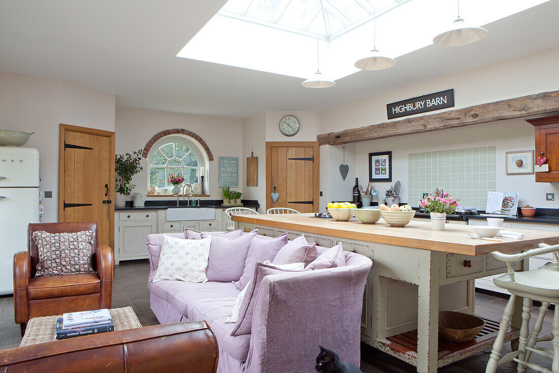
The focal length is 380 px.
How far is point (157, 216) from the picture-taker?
6156 millimetres

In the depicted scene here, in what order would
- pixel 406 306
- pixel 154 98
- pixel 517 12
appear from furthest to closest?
1. pixel 154 98
2. pixel 517 12
3. pixel 406 306

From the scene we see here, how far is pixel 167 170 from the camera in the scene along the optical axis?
704 centimetres

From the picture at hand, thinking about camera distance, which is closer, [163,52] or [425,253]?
[425,253]

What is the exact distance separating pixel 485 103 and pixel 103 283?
168 inches

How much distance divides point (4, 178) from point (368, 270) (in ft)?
13.1

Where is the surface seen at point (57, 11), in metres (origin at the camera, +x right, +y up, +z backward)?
(-1.81, 1.42, -3.08)

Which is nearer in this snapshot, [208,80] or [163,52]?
[163,52]

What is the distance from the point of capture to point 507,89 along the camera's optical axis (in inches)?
157

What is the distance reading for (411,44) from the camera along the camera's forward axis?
3.83 metres

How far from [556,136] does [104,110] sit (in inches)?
220

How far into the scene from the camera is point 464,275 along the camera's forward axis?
2219mm

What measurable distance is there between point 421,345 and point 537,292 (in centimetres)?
65

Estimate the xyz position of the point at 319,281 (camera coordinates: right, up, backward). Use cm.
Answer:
(19, -46, -184)

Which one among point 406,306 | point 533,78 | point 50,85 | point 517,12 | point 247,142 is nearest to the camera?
point 406,306

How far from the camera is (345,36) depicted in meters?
4.59

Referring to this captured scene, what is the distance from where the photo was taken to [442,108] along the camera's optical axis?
4.60 meters

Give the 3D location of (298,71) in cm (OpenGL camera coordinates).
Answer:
(24, 144, -474)

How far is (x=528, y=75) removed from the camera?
3826mm

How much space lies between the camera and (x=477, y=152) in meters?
4.79

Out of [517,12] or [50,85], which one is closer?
[517,12]

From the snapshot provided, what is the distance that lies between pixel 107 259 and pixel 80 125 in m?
2.65

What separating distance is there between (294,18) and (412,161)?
2.67 metres
